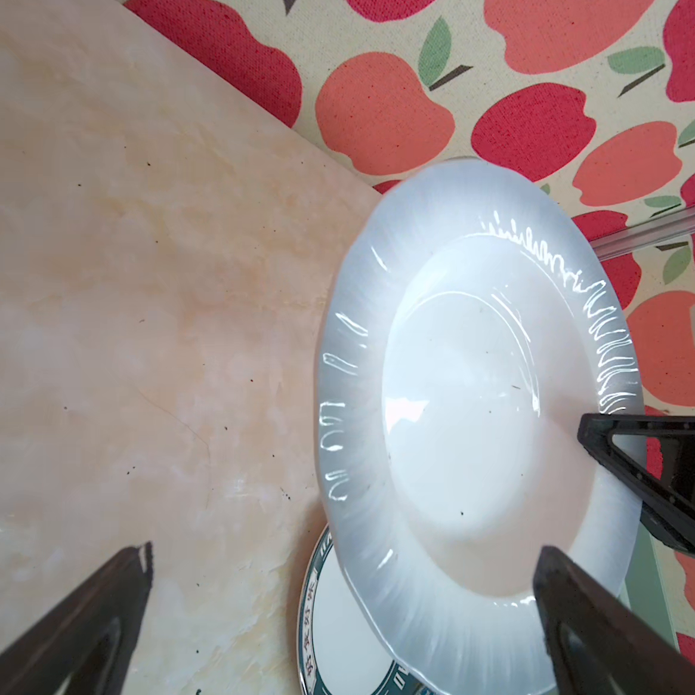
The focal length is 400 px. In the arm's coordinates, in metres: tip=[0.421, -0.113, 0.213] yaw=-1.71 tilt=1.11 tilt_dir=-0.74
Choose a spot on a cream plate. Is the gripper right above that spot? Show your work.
Cream plate: pixel (477, 337)
Going straight down, the gripper lands at: (67, 530)
Gap right in the picture ≈ 0.103 m
Gap up in the picture ≈ 0.083 m
Picture right, in the arm's axes = (cos(yaw), sin(yaw)) = (cos(-1.71), sin(-1.71)) = (-0.139, -0.990)
Picture up, in the arm's axes = (-sin(yaw), cos(yaw)) = (0.990, -0.139)
Move = gap right × picture right + gap up × picture up = 0.103 × (-0.139, -0.990) + 0.083 × (0.990, -0.139) = (0.068, -0.114) m
Goal = tip + move = (0.421, -0.113) + (0.068, -0.114) = (0.489, -0.227) m
Distance to move = √(0.068² + (-0.114)²) = 0.133 m
Lined up (within 0.02 m)? 0.133 ≥ 0.02, so no
